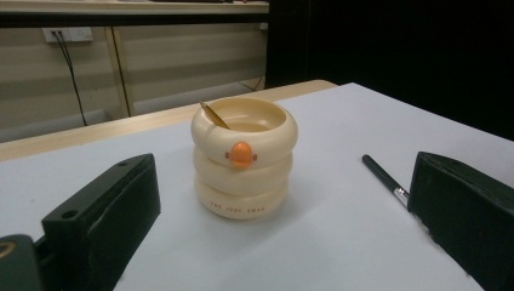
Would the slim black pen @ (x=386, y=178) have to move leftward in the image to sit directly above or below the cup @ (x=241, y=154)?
yes
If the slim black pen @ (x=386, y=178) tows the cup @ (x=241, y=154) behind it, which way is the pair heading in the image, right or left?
right
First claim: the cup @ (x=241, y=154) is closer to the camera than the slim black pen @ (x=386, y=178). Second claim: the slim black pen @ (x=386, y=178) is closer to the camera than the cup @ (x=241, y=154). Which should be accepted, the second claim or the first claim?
the first claim
